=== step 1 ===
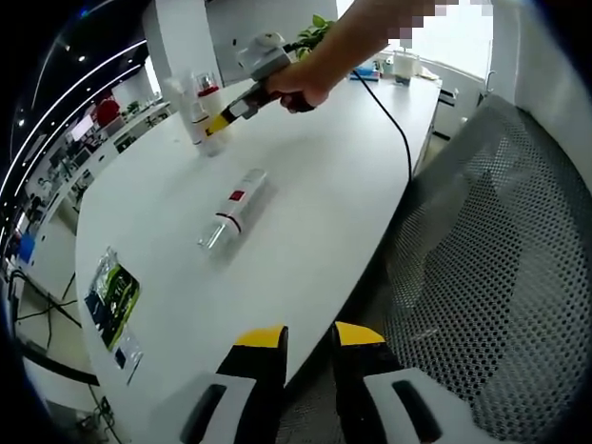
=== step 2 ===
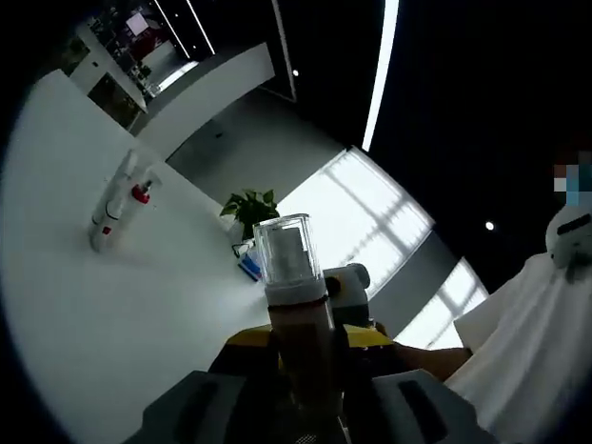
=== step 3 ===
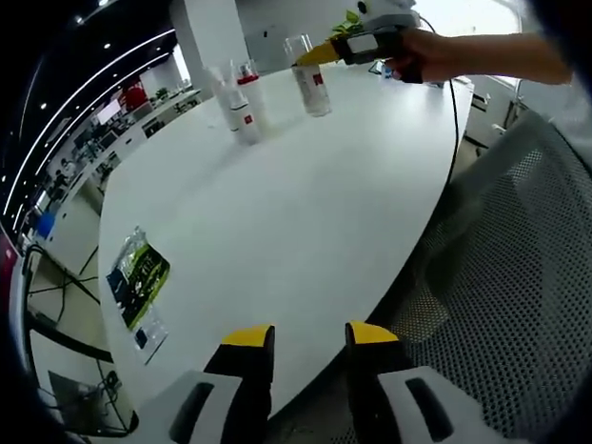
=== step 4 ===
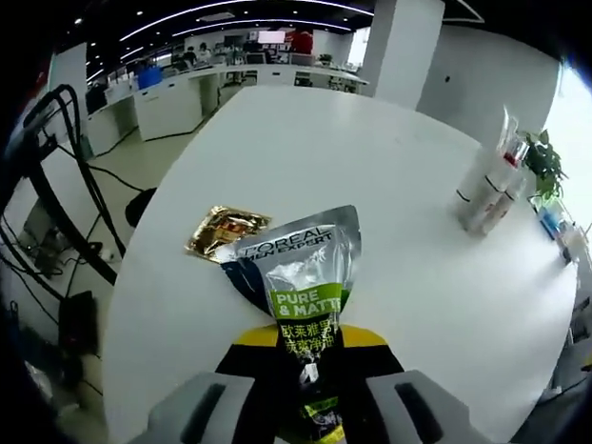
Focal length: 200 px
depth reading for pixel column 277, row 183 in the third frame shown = 27 cm
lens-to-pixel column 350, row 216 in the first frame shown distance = 21 cm
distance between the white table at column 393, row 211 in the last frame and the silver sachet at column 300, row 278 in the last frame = 16 cm
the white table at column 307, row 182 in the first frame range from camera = 26 cm
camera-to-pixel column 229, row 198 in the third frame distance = 27 cm
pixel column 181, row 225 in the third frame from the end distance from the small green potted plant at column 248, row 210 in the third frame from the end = 51 cm
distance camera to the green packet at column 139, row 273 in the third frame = 22 cm
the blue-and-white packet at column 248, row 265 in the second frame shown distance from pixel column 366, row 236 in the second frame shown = 203 cm
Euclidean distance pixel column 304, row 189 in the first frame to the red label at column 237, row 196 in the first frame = 8 cm
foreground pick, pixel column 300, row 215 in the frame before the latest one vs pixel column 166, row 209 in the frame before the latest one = pixel column 300, row 215 in the frame before the latest one
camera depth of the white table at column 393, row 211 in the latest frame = 22 cm
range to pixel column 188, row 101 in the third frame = 340 cm
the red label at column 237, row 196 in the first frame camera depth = 22 cm
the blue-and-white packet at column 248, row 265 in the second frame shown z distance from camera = 94 cm
